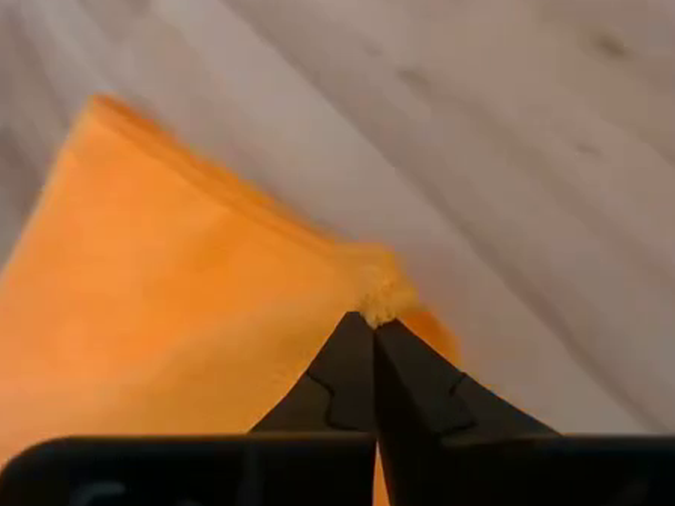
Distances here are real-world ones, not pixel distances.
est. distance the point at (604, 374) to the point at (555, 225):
4.3 centimeters
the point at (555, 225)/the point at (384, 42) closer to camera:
the point at (555, 225)
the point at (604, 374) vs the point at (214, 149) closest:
the point at (604, 374)
